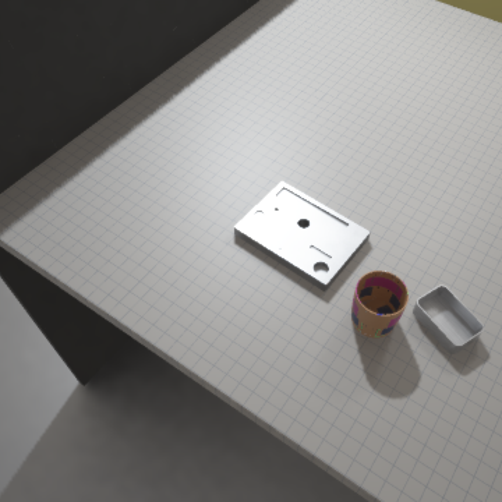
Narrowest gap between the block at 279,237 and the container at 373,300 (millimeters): 50 mm
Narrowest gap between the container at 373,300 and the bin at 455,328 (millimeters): 27 mm
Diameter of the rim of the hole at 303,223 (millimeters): 23 mm
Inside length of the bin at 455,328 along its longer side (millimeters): 93 mm
